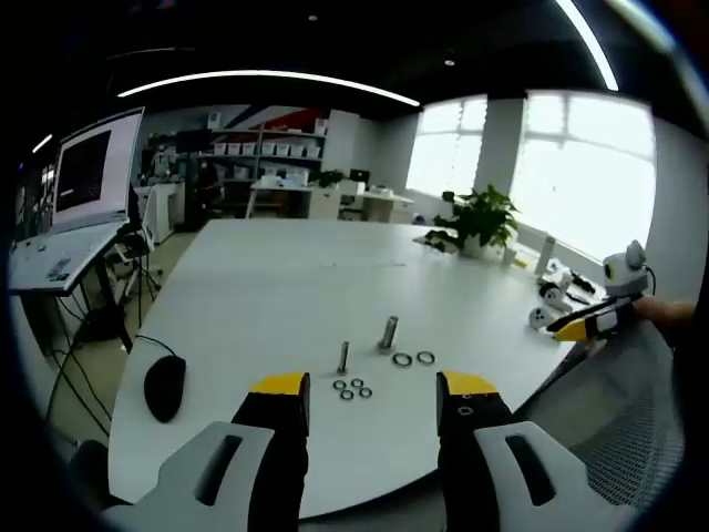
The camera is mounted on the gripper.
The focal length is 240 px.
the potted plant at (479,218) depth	956 mm
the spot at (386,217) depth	3620 mm
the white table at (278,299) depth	478 mm
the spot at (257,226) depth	970 mm
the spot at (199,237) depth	733 mm
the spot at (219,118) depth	3997 mm
